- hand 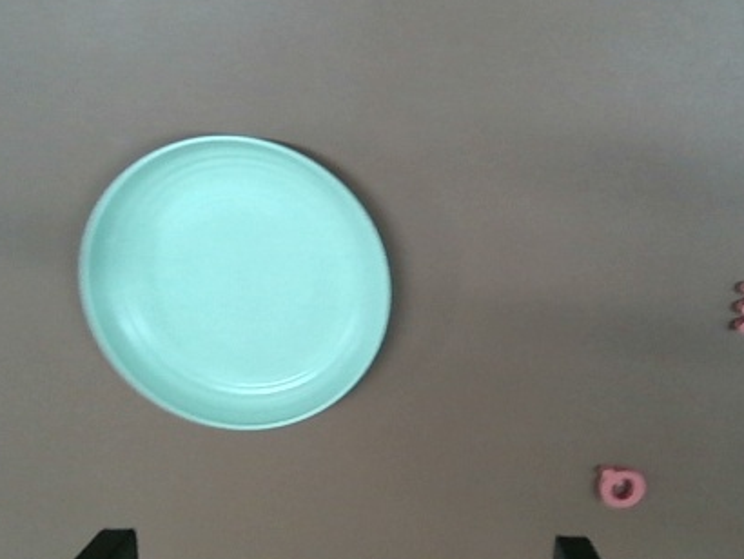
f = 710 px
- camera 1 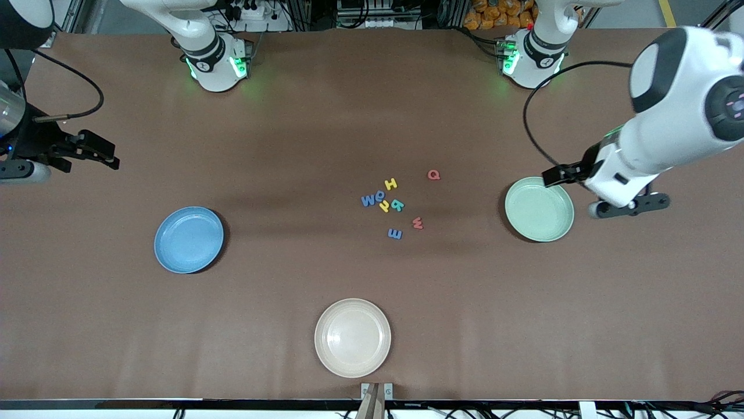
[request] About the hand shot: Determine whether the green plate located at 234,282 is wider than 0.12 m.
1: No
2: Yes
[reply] 2
